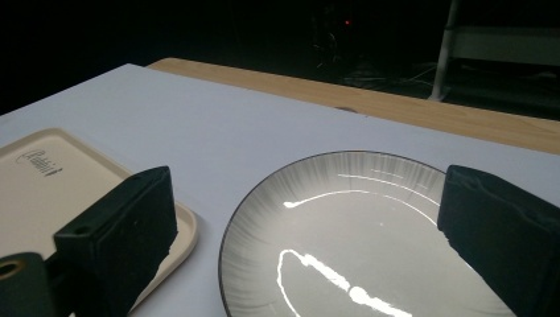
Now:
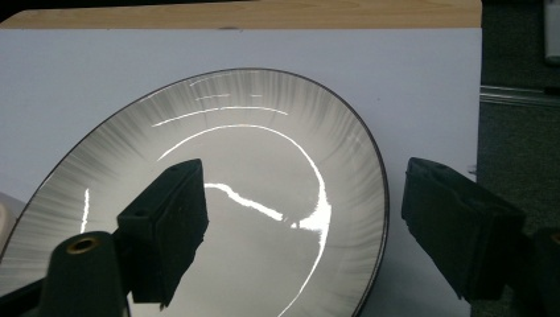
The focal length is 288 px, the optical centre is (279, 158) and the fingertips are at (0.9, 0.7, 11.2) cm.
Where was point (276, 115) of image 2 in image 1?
[413, 194]
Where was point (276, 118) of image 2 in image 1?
[413, 196]
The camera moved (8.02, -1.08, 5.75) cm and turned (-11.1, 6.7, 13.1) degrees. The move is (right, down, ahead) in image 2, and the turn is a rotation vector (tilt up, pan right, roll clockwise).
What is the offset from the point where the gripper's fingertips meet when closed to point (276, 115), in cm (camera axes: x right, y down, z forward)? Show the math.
Same point in image 1: (413, 194)
Lens distortion: small
With the camera's turn undone = (413, 194) rotated by (11.1, -6.7, -13.1) degrees = (373, 112)
Parallax in x = 373 − 276 = 97 px
Pixels from centre = 373 − 279 = 94 px
Depth = (focal length × move right − pixels from centre × move ahead) ÷ parallax = (288 × 8.02 − 94 × 5.75) ÷ 97 = (2309.76 − 540.5) ÷ 97 = 1769.26 ÷ 97 = 18.2 cm
Right of the camera = (x − centre x) × depth ÷ focal length = (276 − 279) × 18.2 ÷ 288 = -0.2 cm
Down from the camera = (y − centre y) × depth ÷ focal length = (115 − 158) × 18.2 ÷ 288 = -2.7 cm
Offset = (right, down, depth) − fingertips = (-0.2, -2.7, 18.2) − (0.9, 0.7, 11.2) = (-1.1, -3.4, 7.0) cm
Is that point where the fingertips would close? no
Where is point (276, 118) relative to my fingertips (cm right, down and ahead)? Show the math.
Same point in image 1: (413, 196)
Lens distortion: small
With the camera's turn undone = (413, 196) rotated by (11.1, -6.7, -13.1) degrees = (373, 114)
Parallax in x = 373 − 276 = 97 px
Pixels from centre = 373 − 279 = 94 px
Depth = (focal length × move right − pixels from centre × move ahead) ÷ parallax = (288 × 8.02 − 94 × 5.75) ÷ 97 = (2309.76 − 540.5) ÷ 97 = 1769.26 ÷ 97 = 18.2 cm
Right of the camera = (x − centre x) × depth ÷ focal length = (276 − 279) × 18.2 ÷ 288 = -0.2 cm
Down from the camera = (y − centre y) × depth ÷ focal length = (118 − 158) × 18.2 ÷ 288 = -2.5 cm
Offset = (right, down, depth) − fingertips = (-0.2, -2.5, 18.2) − (0.9, 0.7, 11.2) = (-1.1, -3.2, 7.0) cm
Is that point where the fingertips would close? no
